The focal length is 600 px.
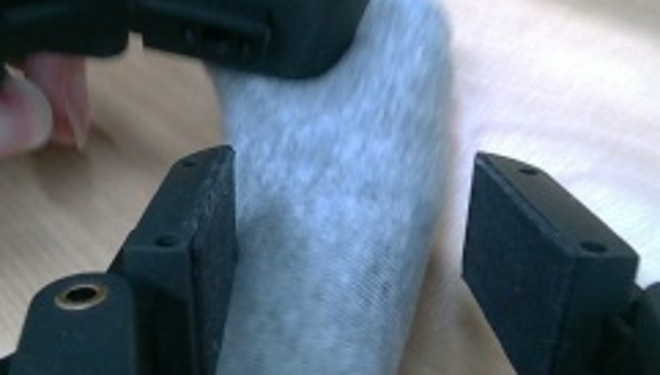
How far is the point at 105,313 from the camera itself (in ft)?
0.203

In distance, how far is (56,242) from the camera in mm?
143

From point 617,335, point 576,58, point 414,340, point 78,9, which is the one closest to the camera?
point 617,335

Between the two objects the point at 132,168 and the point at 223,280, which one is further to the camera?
the point at 132,168

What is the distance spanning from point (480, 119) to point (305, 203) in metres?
0.059

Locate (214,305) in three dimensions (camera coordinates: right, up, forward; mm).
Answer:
(-15, -15, 78)

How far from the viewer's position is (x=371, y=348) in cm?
8.2

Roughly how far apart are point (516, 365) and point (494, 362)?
0.030 meters

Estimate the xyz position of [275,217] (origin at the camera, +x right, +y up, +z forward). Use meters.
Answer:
(-0.009, -0.005, 0.092)

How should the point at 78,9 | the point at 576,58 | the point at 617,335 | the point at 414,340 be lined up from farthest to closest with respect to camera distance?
the point at 576,58
the point at 414,340
the point at 78,9
the point at 617,335

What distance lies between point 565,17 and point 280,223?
0.093 meters

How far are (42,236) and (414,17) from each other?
0.346ft

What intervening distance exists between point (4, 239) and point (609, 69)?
150 millimetres

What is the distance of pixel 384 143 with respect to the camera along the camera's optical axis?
0.351 ft

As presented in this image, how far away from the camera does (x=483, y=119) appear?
134 millimetres

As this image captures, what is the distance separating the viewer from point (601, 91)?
0.429ft

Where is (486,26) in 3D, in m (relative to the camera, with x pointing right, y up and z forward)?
(0.038, 0.039, 0.146)

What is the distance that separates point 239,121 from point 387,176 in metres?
0.030

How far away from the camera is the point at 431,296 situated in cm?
11.7

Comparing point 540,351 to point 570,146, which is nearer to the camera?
point 540,351

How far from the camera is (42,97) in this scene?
0.108 m

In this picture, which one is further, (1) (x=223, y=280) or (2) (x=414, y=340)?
(2) (x=414, y=340)

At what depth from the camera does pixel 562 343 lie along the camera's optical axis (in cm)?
7.1
